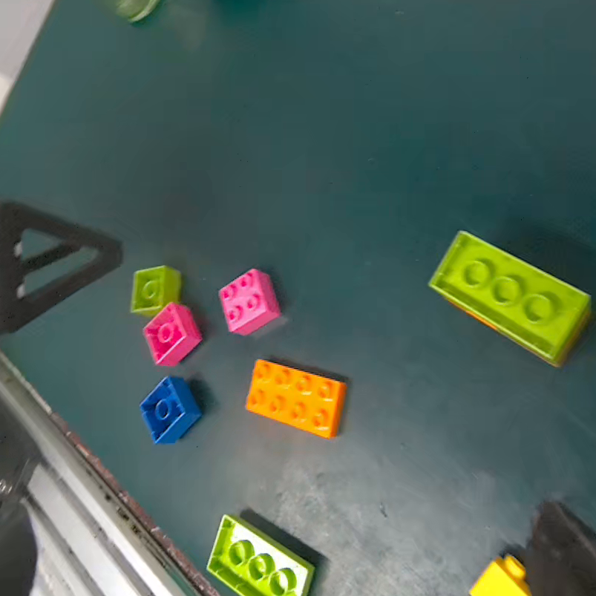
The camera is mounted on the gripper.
- Relative to the blue brick at pixel (171, 409), how far left/right, up/down and forward/back is the lego at pixel (498, 288), using the camera's directions? I need it in cm.
- right: 18.4 centimetres, up: 8.7 centimetres and back: 10.2 centimetres
- In comparison with the lego at pixel (498, 288), is the lime green brick at pixel (156, 282) positioned left or right in the photo?
- left
- To reach the lime green brick at pixel (156, 282), which vertical direction in the picture must the blue brick at pixel (171, 409) travel?
- up
- In this photo, with respect to the orange brick at pixel (295, 396), does the lego at pixel (498, 288) appear left or right?
- right
